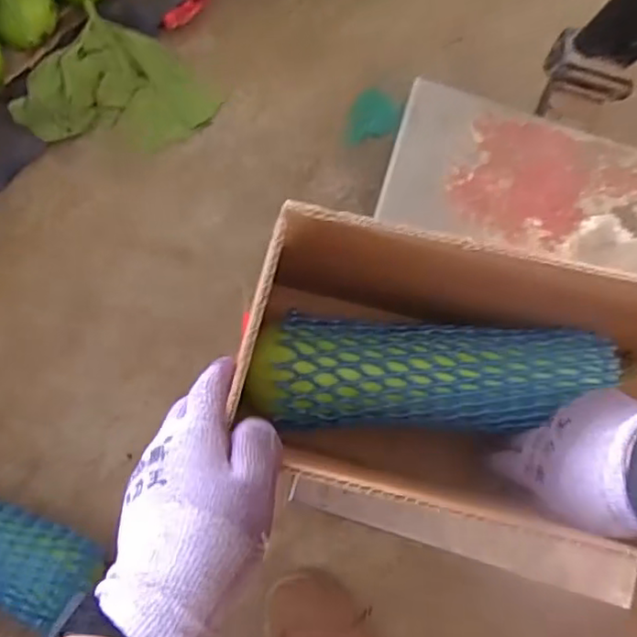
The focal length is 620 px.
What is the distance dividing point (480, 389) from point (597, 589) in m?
0.216

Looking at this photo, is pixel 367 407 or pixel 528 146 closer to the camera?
pixel 367 407

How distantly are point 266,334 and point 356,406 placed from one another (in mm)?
83

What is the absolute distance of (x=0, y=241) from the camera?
596mm

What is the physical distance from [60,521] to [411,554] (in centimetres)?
34.2

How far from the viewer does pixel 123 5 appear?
0.634 meters

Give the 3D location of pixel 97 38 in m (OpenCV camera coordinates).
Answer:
(-0.230, -0.291, 0.622)

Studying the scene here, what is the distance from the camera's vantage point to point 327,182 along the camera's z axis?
0.651m

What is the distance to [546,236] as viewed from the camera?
1.911ft

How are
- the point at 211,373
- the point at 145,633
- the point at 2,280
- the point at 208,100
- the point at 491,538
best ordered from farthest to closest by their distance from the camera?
the point at 208,100 > the point at 2,280 > the point at 491,538 > the point at 211,373 > the point at 145,633

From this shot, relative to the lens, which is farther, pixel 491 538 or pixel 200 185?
pixel 200 185

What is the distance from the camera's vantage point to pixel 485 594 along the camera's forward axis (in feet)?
2.066

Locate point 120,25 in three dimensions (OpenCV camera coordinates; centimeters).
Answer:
(-20.9, -30.8, 63.3)

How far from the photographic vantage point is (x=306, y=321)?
1.517ft

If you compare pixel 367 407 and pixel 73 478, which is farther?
pixel 73 478

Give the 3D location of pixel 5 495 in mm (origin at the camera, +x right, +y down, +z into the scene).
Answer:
(-311, 176, 575)

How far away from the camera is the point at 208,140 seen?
64.9 centimetres

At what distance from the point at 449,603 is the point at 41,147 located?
24.48 inches

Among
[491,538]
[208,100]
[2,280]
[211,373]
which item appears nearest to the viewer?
[211,373]

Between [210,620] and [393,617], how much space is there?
1.331 feet

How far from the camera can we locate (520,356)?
0.455 meters

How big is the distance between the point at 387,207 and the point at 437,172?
58 mm

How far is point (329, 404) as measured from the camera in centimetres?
44.9
